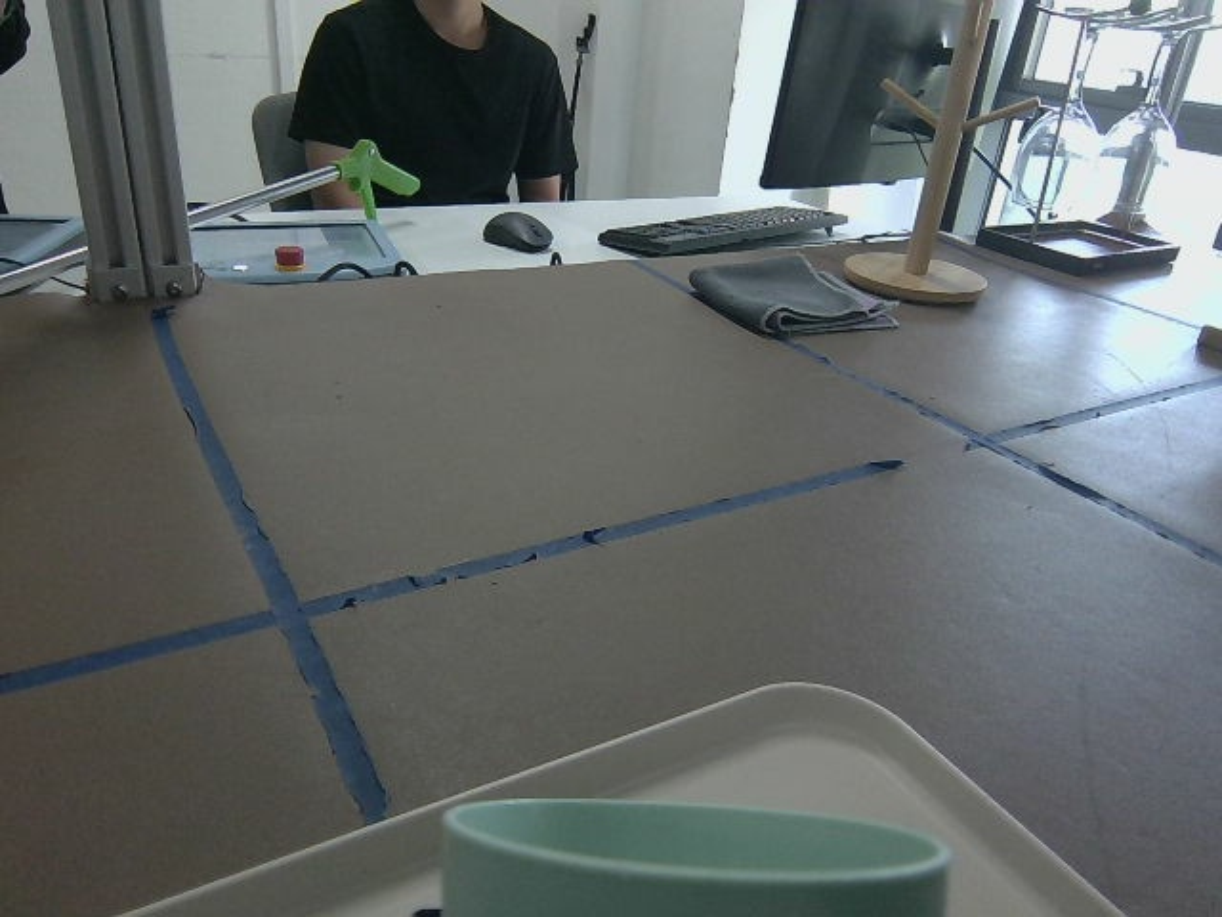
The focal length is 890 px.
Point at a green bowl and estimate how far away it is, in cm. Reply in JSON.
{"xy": [520, 858], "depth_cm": 16.1}
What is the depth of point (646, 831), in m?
0.193
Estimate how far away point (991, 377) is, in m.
0.624
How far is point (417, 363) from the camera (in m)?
0.554
